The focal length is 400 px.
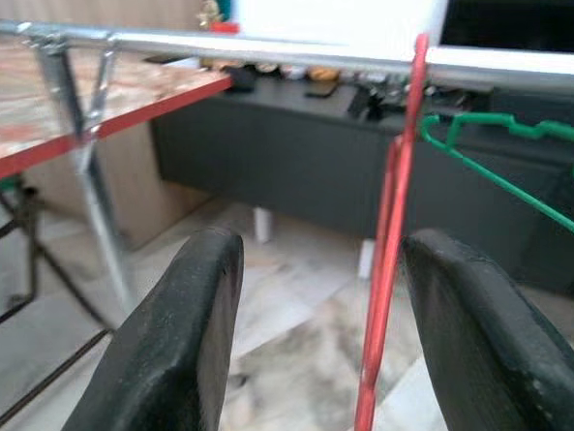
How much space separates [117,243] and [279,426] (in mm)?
587

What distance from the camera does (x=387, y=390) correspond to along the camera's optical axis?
3.002 ft

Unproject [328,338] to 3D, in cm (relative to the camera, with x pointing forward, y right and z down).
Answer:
(103.4, 11.1, 32.5)

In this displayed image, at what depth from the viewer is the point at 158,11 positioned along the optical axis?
1.172 meters

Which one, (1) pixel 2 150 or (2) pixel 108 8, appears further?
(2) pixel 108 8

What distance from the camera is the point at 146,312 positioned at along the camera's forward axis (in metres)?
0.063

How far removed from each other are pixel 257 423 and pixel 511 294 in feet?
2.994

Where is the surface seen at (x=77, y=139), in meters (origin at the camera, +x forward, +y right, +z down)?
(0.425, -0.223, -0.081)

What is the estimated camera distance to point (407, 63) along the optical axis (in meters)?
0.265

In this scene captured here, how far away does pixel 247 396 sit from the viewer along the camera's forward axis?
35.64 inches

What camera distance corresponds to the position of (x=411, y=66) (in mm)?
249

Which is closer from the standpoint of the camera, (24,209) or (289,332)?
(24,209)

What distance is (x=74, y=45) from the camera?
1.285 feet

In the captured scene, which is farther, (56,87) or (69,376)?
(69,376)

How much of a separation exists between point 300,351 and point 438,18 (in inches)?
38.23

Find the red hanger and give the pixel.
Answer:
[389,250]

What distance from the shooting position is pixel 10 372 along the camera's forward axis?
3.103ft

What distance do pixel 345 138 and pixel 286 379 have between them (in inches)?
23.59
